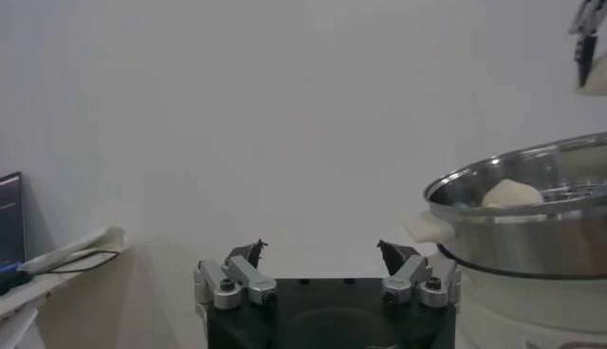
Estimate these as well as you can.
For this image, determine the depth of the spot at x=452, y=238. In centimetres, please. Roughly is fine. Just the number.
37
Is the spot at x=14, y=66 more distant from the camera than 100 cm? (yes/no)
No.
am i right that the spot at x=377, y=60 is further from camera than the steamer @ x=531, y=256
(yes/no)
Yes.
From this vantage point, how far off is the spot at x=138, y=181, in centimetres? Roughly is fine. Just the number.
69
